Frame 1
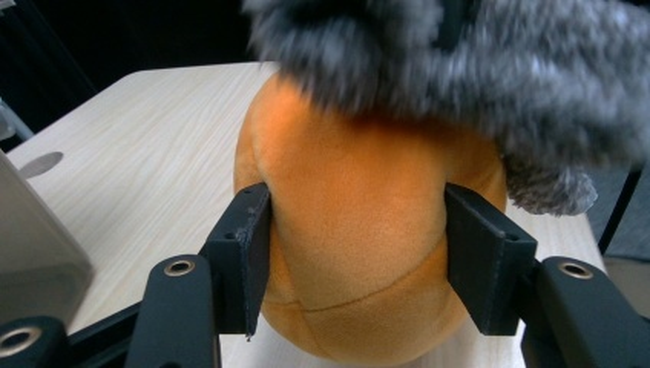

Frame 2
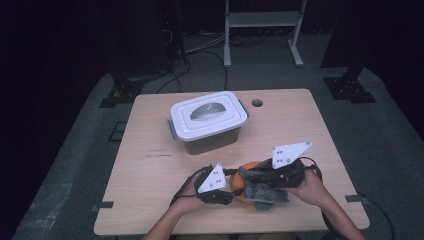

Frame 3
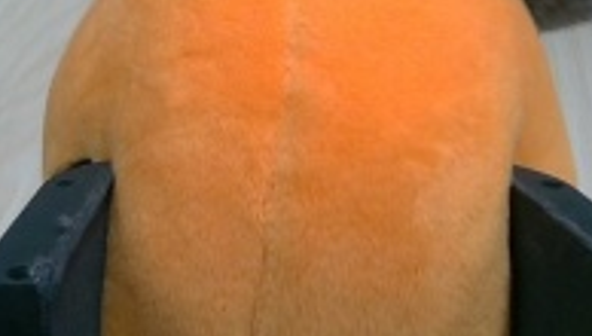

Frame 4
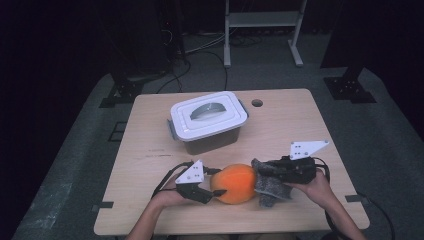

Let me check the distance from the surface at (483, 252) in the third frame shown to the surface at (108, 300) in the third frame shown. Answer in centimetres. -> 4.7
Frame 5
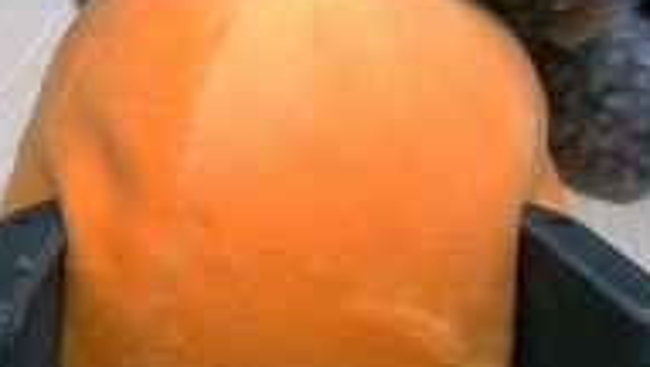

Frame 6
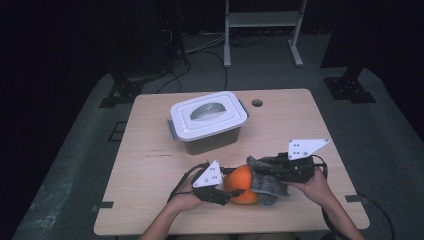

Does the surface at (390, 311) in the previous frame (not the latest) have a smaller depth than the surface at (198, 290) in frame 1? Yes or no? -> no
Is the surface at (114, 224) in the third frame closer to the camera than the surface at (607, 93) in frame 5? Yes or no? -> yes
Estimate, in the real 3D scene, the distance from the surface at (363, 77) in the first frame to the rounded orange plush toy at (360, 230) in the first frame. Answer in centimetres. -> 3.7
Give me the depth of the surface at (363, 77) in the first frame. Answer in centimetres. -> 7.3
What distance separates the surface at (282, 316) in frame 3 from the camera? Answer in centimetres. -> 7.6
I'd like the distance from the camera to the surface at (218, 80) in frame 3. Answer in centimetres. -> 8.0
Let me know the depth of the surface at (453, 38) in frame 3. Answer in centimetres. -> 8.7
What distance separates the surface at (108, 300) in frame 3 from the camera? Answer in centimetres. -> 8.3
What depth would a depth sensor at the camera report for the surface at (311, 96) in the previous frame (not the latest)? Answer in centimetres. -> 8.4
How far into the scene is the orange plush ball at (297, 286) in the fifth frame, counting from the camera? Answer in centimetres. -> 8.0
